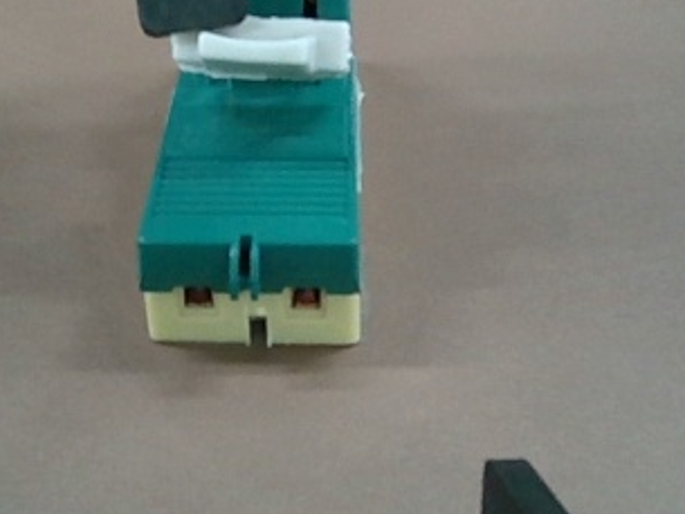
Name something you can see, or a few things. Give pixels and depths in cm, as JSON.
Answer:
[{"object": "white lever", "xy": [268, 48], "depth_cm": 18.1}]

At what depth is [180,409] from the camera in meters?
0.171

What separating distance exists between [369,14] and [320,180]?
0.138 metres

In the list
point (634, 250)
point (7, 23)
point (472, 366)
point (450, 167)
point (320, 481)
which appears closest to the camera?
point (320, 481)

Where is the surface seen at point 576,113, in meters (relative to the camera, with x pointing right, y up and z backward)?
(0.067, 0.042, -0.252)

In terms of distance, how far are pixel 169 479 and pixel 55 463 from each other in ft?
0.072

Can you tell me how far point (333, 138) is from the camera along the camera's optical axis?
0.620 feet

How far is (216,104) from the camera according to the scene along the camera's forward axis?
198mm

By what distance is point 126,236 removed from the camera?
8.20 inches

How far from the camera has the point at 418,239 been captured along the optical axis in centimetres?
20.9

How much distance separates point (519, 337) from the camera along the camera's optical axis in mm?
186

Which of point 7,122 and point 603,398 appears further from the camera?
point 7,122

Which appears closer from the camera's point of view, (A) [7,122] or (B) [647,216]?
(B) [647,216]

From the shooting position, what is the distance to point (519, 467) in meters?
0.150

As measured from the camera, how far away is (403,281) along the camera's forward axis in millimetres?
198

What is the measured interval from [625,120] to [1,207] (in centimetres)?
17.2

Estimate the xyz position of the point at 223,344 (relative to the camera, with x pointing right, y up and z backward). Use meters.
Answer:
(-0.025, -0.018, -0.183)

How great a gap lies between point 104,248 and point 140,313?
0.082 feet
